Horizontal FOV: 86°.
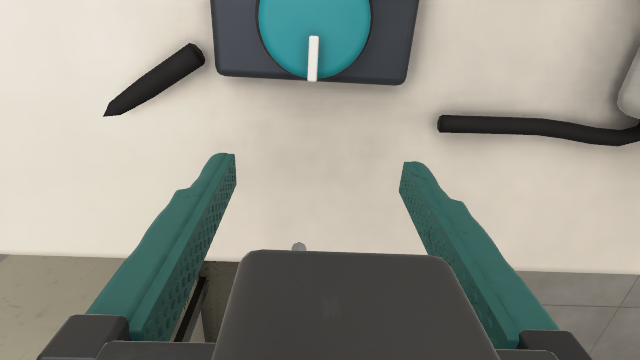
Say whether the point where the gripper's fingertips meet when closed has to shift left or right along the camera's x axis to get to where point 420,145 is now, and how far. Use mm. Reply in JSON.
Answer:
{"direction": "right", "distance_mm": 62}

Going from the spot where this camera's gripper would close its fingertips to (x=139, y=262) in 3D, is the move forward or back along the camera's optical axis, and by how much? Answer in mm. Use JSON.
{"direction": "back", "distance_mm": 77}

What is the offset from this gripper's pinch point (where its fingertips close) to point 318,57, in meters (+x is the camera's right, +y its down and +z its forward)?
(0.000, -0.048, -0.025)

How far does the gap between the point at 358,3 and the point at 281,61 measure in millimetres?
38

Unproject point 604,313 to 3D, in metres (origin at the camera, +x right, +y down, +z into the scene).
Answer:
(1.118, 0.525, 1.344)

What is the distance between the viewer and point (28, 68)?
18.5cm

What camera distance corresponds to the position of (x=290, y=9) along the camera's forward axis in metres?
0.14

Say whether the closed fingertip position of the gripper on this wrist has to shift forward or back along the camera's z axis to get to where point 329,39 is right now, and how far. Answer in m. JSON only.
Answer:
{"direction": "back", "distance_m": 0.028}

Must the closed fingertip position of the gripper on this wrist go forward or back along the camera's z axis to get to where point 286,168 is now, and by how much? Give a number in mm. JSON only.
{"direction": "forward", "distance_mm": 46}

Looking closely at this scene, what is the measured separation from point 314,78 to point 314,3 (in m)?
0.03

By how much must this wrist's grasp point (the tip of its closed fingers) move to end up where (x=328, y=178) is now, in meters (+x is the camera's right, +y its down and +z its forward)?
(0.006, 0.003, 0.050)

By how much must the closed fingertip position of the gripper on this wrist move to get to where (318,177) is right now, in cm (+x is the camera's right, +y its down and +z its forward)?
(-0.1, 0.2, 5.0)

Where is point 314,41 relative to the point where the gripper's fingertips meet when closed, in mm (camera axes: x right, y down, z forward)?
(-2, -52, -32)

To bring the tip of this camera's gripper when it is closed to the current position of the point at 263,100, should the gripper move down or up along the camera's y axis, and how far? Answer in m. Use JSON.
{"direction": "up", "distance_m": 0.042}

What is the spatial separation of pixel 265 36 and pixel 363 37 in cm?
4.0

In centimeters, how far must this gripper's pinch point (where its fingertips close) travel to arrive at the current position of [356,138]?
4.9

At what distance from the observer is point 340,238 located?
0.790 feet

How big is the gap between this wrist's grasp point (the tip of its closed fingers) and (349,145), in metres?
0.05

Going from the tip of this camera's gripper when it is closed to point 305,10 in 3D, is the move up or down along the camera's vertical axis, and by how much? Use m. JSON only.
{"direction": "up", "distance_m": 0.064}

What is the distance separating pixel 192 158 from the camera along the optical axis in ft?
0.69
